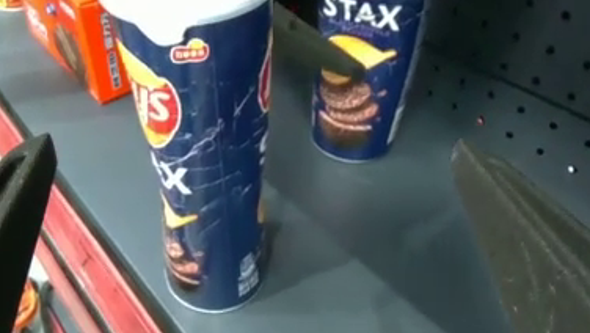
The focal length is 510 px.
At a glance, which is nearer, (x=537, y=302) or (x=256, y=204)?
(x=537, y=302)

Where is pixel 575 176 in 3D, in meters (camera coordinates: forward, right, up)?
(0.413, 0.202, -0.007)

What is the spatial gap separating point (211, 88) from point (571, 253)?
0.130 meters

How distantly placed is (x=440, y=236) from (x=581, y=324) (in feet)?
0.976

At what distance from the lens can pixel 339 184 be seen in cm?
40.4

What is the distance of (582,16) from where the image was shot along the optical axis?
0.356 metres

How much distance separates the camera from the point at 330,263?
0.354 metres

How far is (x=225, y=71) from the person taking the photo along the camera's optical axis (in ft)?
0.607

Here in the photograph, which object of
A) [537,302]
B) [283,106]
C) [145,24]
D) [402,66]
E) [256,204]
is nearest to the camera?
[537,302]

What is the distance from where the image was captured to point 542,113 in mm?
406

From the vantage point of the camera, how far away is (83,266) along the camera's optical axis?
1.246 feet

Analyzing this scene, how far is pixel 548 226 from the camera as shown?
0.096 metres

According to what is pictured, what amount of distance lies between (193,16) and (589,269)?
5.02 inches

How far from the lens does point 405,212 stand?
388 mm

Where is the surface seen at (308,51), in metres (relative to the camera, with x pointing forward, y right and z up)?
(0.341, 0.007, 0.075)

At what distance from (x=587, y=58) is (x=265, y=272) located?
0.825 feet

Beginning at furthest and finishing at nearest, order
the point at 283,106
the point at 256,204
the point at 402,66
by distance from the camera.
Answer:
the point at 283,106, the point at 402,66, the point at 256,204

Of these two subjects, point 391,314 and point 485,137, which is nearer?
point 391,314

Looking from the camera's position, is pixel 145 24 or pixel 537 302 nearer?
pixel 537 302

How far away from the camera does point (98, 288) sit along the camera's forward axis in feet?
1.223

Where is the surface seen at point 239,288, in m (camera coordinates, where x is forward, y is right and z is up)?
(0.302, -0.033, -0.071)

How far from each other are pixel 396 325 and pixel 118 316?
0.188 meters
